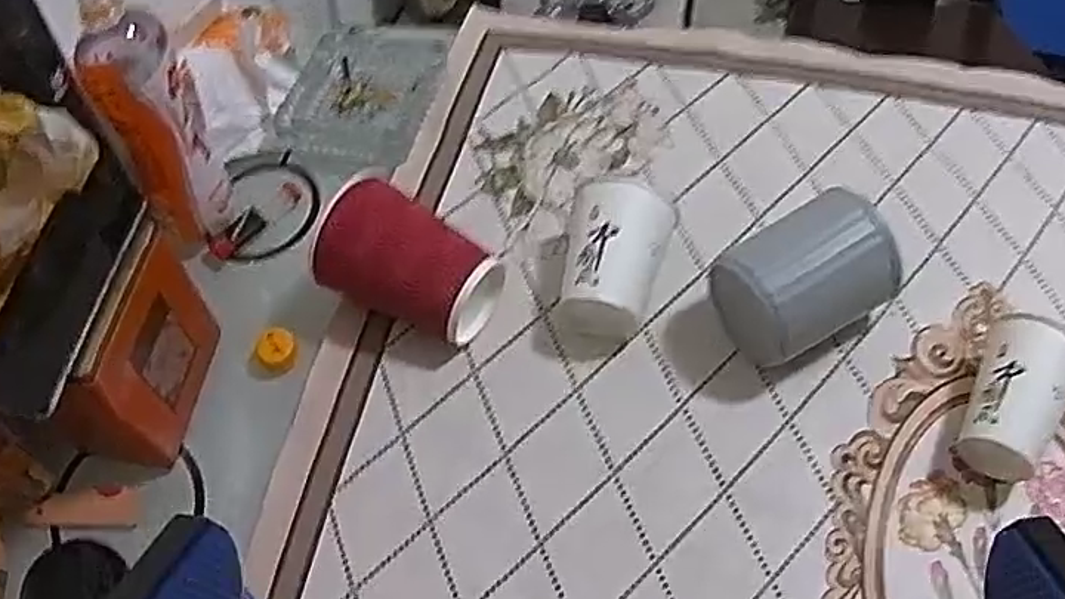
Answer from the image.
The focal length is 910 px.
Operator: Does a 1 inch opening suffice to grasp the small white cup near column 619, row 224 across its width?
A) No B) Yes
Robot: A)
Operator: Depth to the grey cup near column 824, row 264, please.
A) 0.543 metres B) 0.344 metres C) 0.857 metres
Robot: A)
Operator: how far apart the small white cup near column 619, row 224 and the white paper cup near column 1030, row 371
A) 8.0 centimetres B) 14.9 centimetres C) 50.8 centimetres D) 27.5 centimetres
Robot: D)
